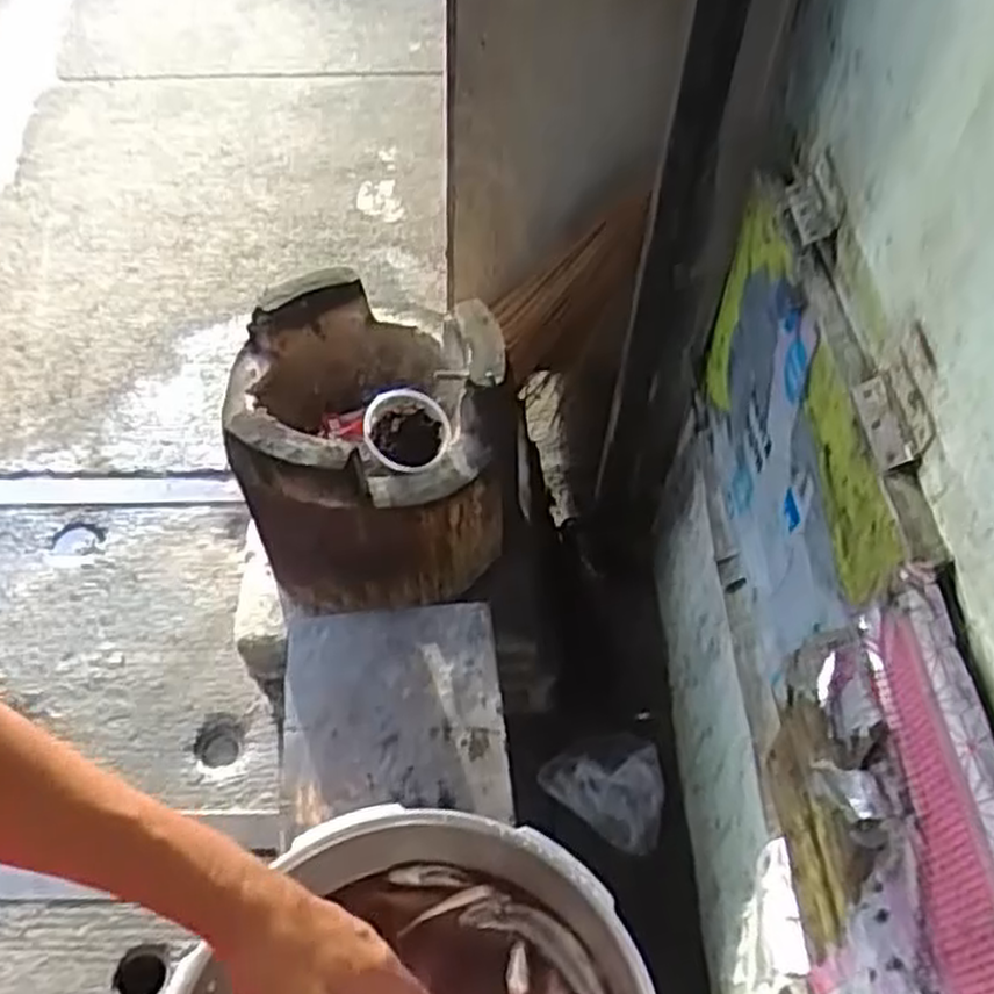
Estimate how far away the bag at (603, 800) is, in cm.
123.5
